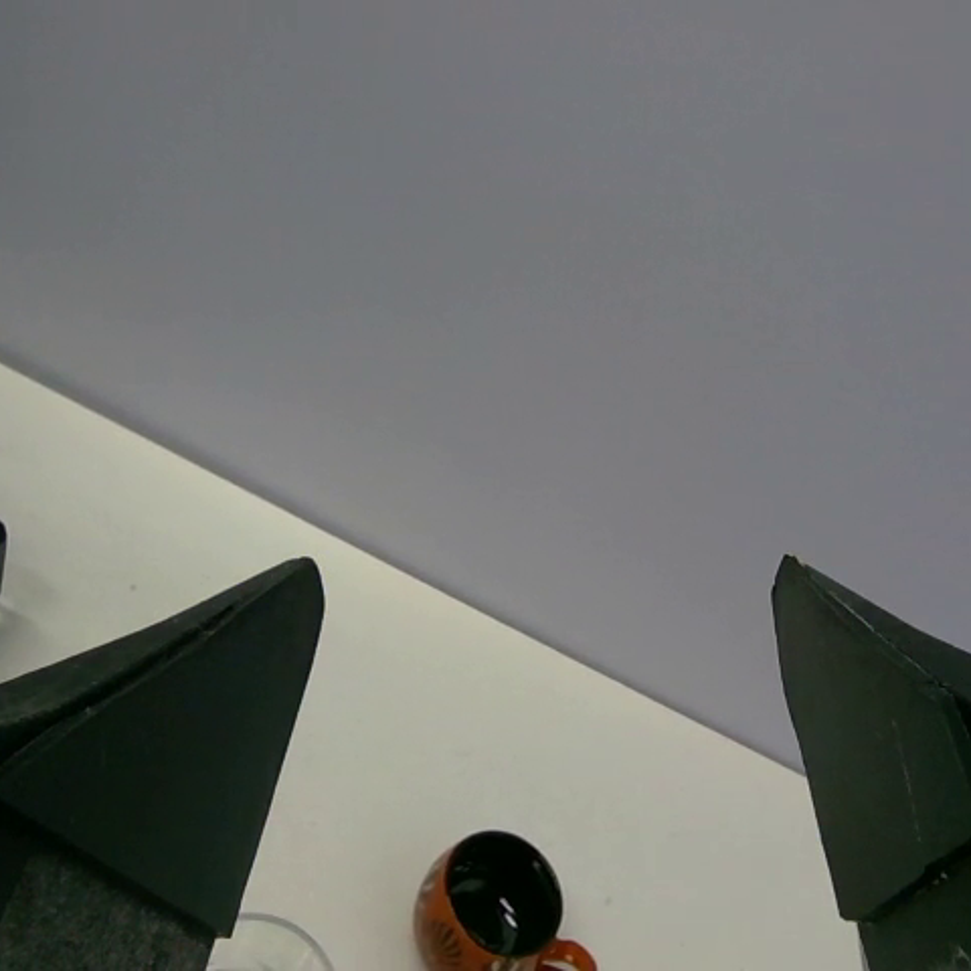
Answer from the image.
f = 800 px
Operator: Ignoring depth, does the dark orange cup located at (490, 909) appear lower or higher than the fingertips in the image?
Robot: lower
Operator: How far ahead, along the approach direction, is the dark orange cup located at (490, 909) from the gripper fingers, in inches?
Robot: 1.0 in
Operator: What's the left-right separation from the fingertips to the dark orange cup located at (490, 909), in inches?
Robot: left 1.7 in
